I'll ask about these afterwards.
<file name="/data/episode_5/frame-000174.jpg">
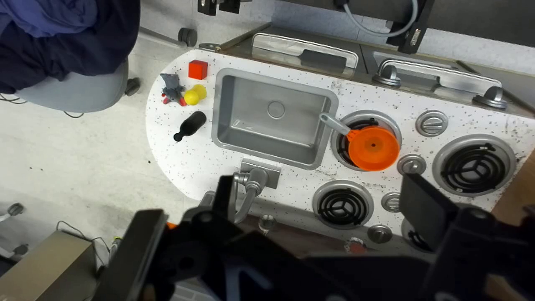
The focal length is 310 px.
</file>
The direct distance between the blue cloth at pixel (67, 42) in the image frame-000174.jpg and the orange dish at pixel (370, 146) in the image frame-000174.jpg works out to 0.701 metres.
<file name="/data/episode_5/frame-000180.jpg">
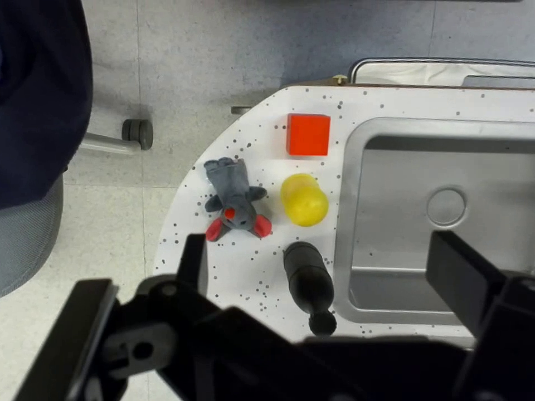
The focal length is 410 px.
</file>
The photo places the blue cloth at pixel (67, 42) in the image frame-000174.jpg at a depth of 0.697 metres.
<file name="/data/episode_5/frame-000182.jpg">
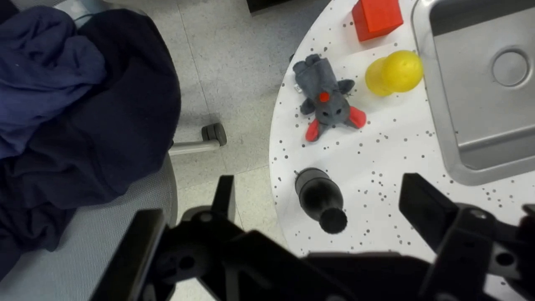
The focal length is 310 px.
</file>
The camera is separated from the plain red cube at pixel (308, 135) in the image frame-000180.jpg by 0.303 metres.
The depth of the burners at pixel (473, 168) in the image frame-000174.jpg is 0.575 metres.
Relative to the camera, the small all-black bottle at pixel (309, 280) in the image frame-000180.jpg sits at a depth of 0.288 metres.
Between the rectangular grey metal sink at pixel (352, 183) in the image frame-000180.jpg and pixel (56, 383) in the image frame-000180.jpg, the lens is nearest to pixel (56, 383) in the image frame-000180.jpg.
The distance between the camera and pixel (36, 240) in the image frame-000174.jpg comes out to 1.987 metres.
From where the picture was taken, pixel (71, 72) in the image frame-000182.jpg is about 0.304 metres away.
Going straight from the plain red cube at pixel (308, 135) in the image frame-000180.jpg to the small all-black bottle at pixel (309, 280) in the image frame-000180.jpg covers 0.106 metres.
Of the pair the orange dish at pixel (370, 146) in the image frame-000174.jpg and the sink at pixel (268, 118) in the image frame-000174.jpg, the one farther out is the sink.
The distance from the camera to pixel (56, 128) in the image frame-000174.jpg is 1.505 metres.
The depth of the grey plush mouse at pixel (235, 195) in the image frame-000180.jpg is 0.314 metres.
